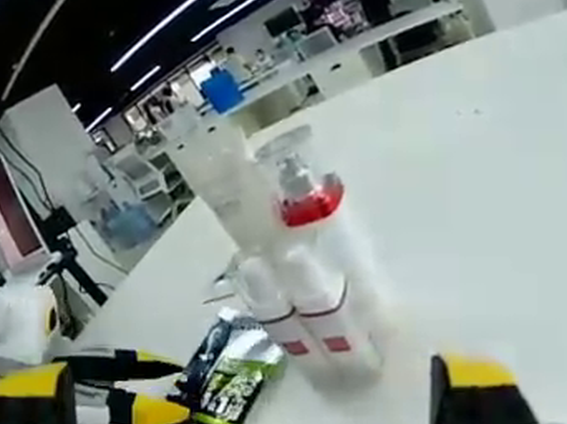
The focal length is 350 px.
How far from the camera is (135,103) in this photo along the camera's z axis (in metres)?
4.91

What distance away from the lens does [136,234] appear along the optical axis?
3344 mm

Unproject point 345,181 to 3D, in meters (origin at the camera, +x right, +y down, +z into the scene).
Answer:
(0.095, -0.046, 0.523)

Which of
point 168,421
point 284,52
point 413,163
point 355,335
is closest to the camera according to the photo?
point 355,335

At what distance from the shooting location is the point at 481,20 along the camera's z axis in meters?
2.03

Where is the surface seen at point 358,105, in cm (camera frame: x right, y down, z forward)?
(19.8, -27.5, 85.9)

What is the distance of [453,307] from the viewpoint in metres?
0.24

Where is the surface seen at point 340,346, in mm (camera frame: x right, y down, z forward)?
(37, 83, 203)

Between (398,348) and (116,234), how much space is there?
3603 millimetres

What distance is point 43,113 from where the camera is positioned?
148.55 inches

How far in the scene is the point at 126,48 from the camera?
4.37 m

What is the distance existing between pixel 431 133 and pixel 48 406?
0.55 metres

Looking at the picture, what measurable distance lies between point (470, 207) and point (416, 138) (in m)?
0.23

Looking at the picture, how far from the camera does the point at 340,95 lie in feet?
3.51

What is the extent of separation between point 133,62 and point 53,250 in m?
5.21

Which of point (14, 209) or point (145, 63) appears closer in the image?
point (14, 209)

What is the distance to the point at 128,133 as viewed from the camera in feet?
16.28

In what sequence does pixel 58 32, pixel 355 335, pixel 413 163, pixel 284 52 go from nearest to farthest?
1. pixel 355 335
2. pixel 413 163
3. pixel 58 32
4. pixel 284 52

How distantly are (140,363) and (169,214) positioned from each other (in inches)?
135.56

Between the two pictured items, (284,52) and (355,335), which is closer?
(355,335)

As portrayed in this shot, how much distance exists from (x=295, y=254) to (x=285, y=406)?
13.5 centimetres

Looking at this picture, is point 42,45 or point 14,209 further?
point 42,45

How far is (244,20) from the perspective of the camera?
5.01m
